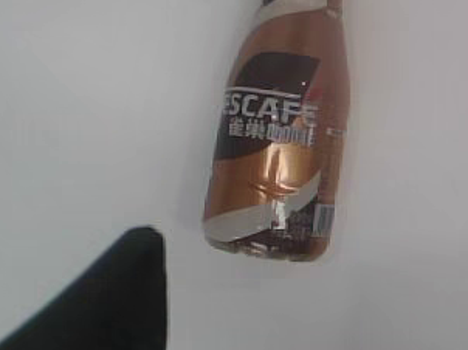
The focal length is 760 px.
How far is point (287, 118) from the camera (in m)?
0.318
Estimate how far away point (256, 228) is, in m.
0.313
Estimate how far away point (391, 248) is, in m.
0.374
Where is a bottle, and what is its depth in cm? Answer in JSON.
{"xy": [284, 120], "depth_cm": 31.7}
